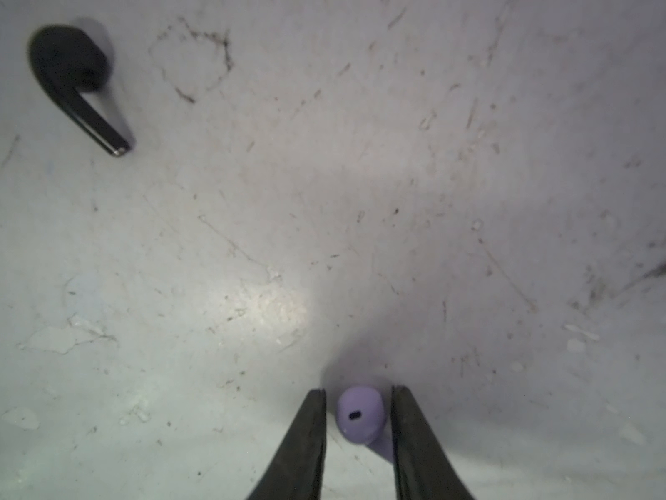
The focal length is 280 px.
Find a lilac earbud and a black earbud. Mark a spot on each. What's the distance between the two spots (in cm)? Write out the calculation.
Lilac earbud: at (361, 407), depth ≈ 9.0 cm
Black earbud: at (70, 65), depth ≈ 7.7 cm
Gap across the image ≈ 12.5 cm
Depth gap = 9.0 − 7.7 = 1.3 cm
Straight-line distance = √(gap across the image² + depth gap²) = √(12.5² + 1.3²) = 12.6 cm
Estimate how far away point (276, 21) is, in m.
0.077
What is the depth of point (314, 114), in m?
0.081
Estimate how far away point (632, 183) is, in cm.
7.6
